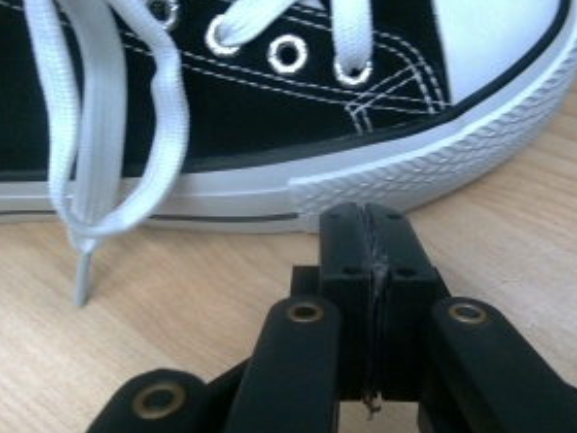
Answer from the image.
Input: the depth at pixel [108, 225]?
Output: 0.12 metres.
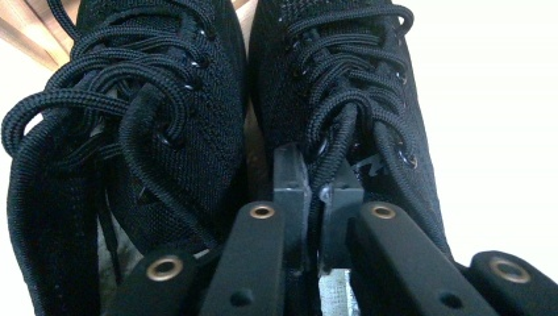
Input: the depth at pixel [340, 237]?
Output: 0.08 metres.
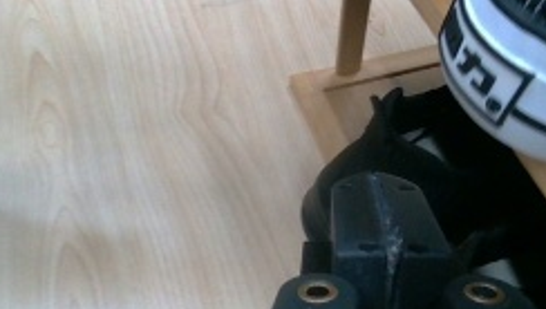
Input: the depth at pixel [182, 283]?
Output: 0.30 metres.
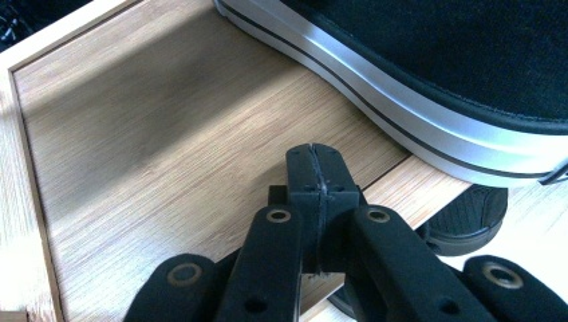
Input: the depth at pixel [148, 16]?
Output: 0.18 metres.
